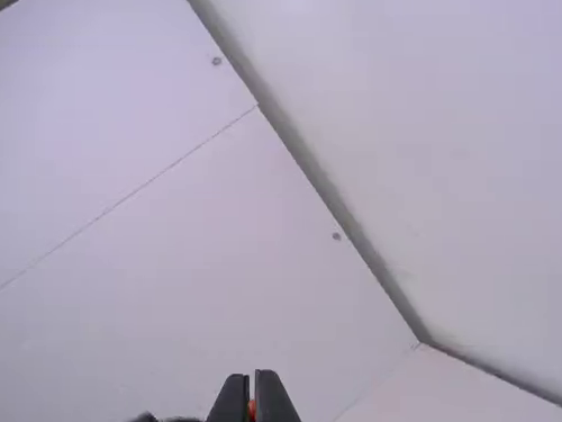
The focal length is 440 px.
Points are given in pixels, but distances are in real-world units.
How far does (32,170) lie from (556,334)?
84.6 cm

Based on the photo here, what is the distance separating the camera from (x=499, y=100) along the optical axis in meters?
0.458

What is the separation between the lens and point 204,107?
32.79 inches

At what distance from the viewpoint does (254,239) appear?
0.854 meters

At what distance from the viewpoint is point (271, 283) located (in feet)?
2.822

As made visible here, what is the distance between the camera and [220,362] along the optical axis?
827mm

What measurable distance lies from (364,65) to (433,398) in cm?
58.0

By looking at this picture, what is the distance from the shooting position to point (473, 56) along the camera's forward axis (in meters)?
0.455

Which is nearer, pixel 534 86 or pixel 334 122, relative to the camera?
pixel 534 86

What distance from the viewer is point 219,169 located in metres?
0.839

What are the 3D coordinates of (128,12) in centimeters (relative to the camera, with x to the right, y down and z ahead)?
(-27.6, -35.8, 79.6)

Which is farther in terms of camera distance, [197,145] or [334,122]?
[197,145]

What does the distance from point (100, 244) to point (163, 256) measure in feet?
0.374

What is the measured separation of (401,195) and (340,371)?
15.88 inches

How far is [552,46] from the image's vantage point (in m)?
0.387

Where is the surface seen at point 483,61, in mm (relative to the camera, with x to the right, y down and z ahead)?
(197, -145, 448)

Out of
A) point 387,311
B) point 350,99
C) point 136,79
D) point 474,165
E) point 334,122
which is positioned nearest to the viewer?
point 474,165

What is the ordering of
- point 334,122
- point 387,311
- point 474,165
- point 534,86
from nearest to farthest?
point 534,86
point 474,165
point 334,122
point 387,311

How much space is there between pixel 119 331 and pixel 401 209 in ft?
1.772

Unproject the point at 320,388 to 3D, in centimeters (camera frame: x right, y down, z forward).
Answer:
(8.0, 35.9, 87.9)

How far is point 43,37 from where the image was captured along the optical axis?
75.7 cm

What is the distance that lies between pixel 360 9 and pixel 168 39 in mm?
412
